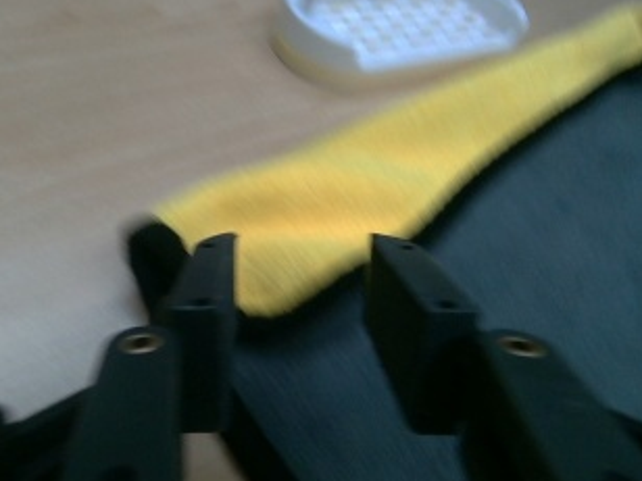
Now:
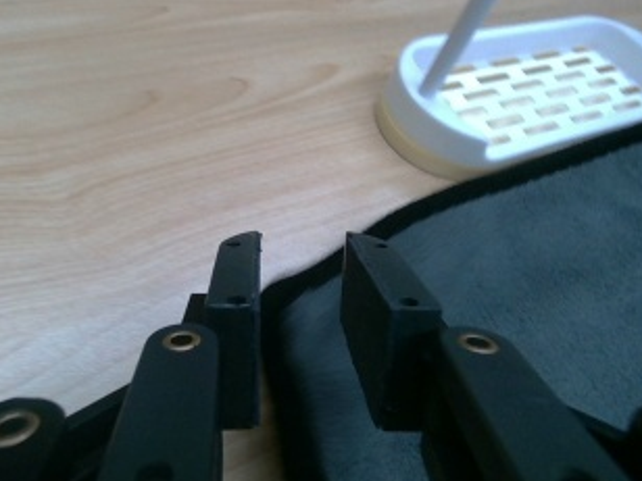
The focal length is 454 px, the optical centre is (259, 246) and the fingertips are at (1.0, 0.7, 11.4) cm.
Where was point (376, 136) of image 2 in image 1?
[271, 56]
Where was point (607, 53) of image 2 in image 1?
out of view
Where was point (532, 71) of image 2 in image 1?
[404, 7]
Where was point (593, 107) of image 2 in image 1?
[454, 34]
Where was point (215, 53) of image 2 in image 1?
out of view
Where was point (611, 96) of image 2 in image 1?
[469, 28]
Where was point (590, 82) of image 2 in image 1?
[453, 17]
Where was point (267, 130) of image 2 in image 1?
[175, 47]
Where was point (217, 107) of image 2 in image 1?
[130, 27]
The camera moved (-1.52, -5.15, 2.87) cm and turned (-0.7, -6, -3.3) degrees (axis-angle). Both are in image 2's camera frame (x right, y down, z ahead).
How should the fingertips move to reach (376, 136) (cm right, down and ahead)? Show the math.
In image 1: (271, 56)
Lens distortion: small
Corrected for the turn = (271, 56) rotated by (0.7, 6, 3.3) degrees = (330, 50)
Shift in y = 50 - 136 = -86 px
Pixels from centre = 50 - 246 = -196 px
Depth = (focal length * move down - pixels from centre * move ahead) / shift = (454 * (-5.15) - (-196) * 2.87) / (-86) = (-2338.1 - (-562.52)) / (-86) = -1775.58 / (-86) = 20.6 cm
Right of the camera = (x - centre x) * depth / focal length = (376 - 259) * 20.6 / 454 = 5.3 cm
Down from the camera = (y - centre y) * depth / focal length = (136 - 246) * 20.6 / 454 = -5.0 cm
From the fingertips = (right, down, depth) - fingertips = (5.3, -5.0, 20.6) - (1.0, 0.7, 11.4) = (4.3, -5.7, 9.2) cm
Between the fingers? no
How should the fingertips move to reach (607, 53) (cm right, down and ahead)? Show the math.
In image 1: out of view, so can't triangulate
Estimated depth ~ 24.8 cm
Right of the camera ~ 19.3 cm
Down from the camera ~ -10.7 cm
From the fingertips = (right, down, depth) - fingertips = (19.3, -10.7, 24.8) - (1.0, 0.7, 11.4) = (18.3, -11.4, 13.4) cm
Between the fingers? no
